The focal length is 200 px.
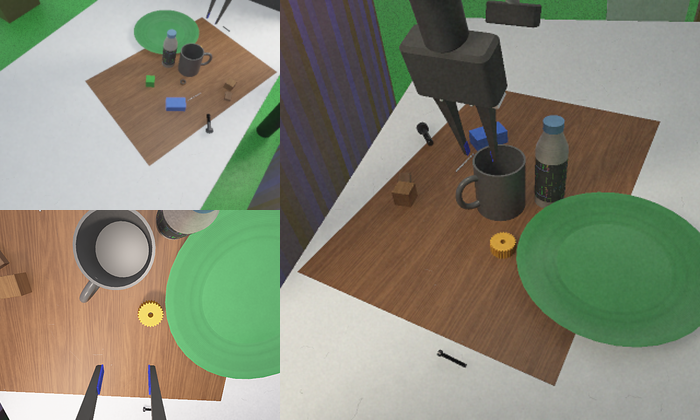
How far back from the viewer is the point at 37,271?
283 millimetres

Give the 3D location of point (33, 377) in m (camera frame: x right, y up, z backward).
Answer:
(-0.181, -0.105, -0.336)

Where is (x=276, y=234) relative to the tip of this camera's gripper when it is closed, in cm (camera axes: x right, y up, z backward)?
(19.3, 14.8, -11.3)

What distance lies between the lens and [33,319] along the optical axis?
1.000 ft

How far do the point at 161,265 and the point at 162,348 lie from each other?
133 millimetres

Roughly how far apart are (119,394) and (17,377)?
0.18 metres

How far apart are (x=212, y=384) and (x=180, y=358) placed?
78mm

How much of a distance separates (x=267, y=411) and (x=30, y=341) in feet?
1.42

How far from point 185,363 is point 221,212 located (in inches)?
8.90

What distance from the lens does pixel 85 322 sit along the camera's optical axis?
1.004 feet

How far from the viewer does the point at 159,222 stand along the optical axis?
0.728 feet

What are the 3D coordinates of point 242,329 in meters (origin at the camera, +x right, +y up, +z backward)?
(0.160, -0.023, -0.305)

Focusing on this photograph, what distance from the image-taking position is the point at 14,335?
1.025ft

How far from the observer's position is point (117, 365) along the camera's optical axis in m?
0.33

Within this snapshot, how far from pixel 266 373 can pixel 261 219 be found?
230 mm

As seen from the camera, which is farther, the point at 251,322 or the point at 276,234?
the point at 251,322

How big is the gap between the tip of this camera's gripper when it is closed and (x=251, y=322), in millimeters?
241

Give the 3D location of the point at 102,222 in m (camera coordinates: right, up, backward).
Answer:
(-0.044, 0.108, -0.229)

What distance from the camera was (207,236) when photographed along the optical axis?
0.25m

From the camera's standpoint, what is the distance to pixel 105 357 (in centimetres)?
32.4

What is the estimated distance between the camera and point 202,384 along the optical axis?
1.115 ft
